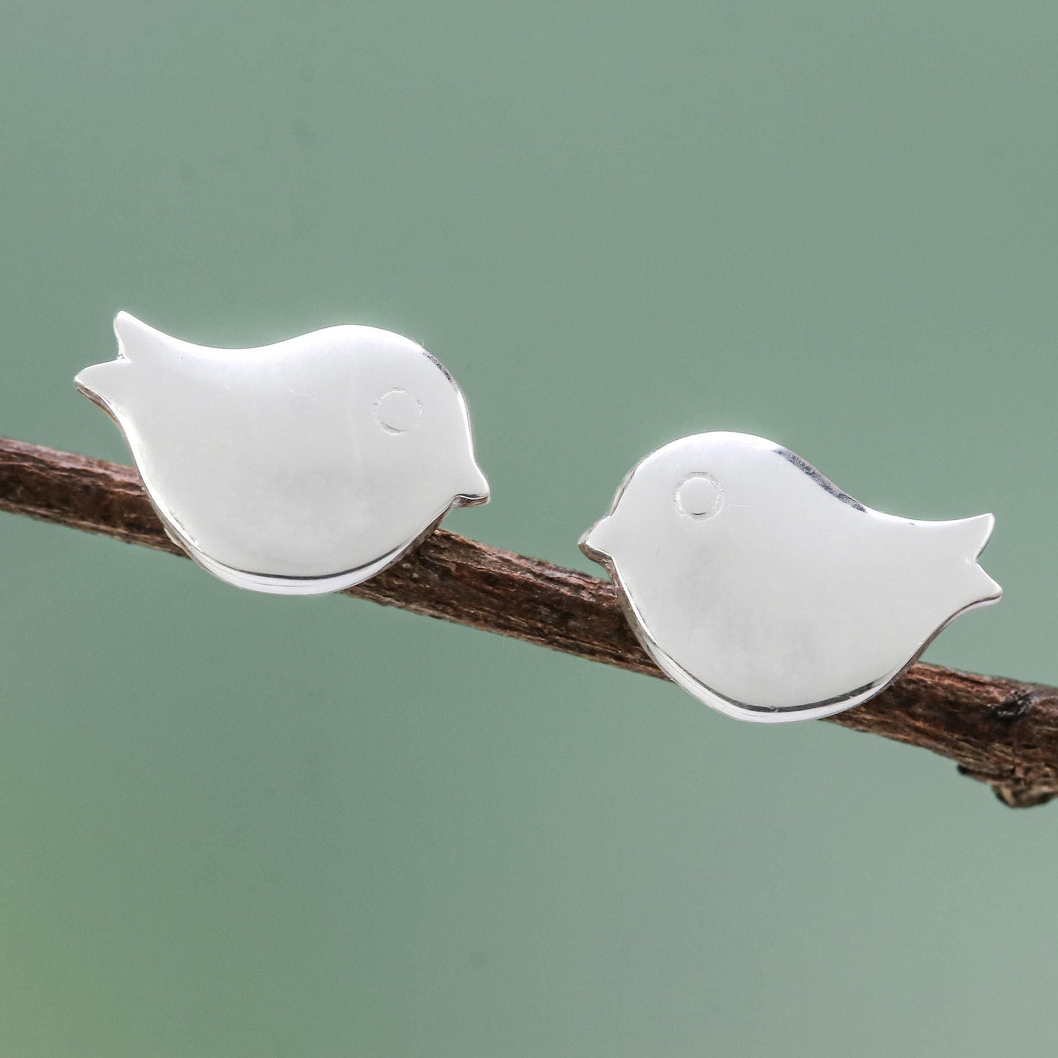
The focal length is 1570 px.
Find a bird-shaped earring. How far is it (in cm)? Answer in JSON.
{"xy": [777, 579], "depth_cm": 4.9}
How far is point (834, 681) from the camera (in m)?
0.05
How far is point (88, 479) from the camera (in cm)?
5.9
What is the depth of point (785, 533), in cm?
4.9
